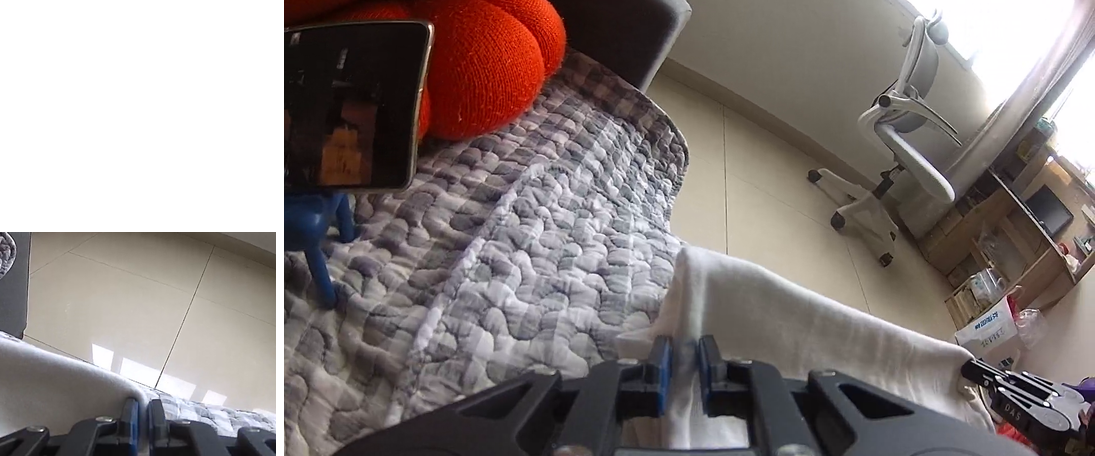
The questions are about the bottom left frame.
**Question:** between pixel (32, 260) and pixel (163, 262) which is further from camera
**Answer:** pixel (163, 262)

**Question:** What's the depth of pixel (73, 260) in this frame? Use meters.
**Answer:** 1.33

**Question:** Camera-to-pixel (163, 262) range? Use meters.
**Answer:** 1.48

**Question:** What's the distance to pixel (15, 276) from the camera position? Use meters.
**Answer:** 0.66

**Question:** What's the straight distance from pixel (73, 260) over to pixel (211, 391)? Use meters.
**Answer:** 0.83

